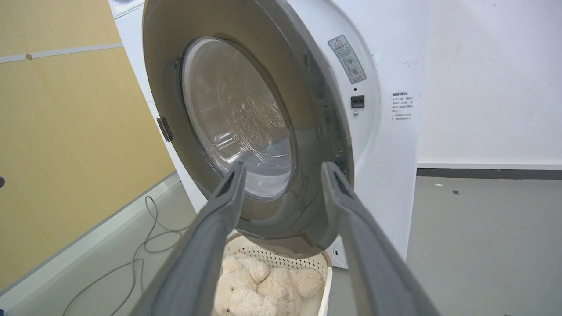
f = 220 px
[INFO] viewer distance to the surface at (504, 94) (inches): 26.6
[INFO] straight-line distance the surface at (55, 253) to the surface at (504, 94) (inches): 68.1
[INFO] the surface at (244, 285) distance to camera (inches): 19.0
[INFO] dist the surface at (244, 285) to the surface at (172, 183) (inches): 38.5
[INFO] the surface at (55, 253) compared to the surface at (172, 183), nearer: surface at (55, 253)
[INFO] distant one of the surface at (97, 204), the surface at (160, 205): surface at (160, 205)
